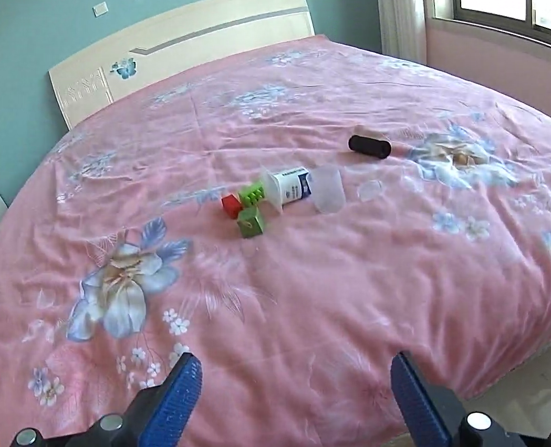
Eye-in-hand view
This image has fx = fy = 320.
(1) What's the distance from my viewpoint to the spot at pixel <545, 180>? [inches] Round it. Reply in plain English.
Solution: The depth of the spot at pixel <545, 180> is 17 in.
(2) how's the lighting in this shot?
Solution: bright, soft and fairly even
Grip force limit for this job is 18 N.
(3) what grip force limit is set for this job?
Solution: The grip force limit is 18 N.
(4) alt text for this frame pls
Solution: Small colourful objects lie on a bed in front of a robot gripper's two fingers.
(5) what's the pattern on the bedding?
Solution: It has a floral print with blue and white flowers on pink.
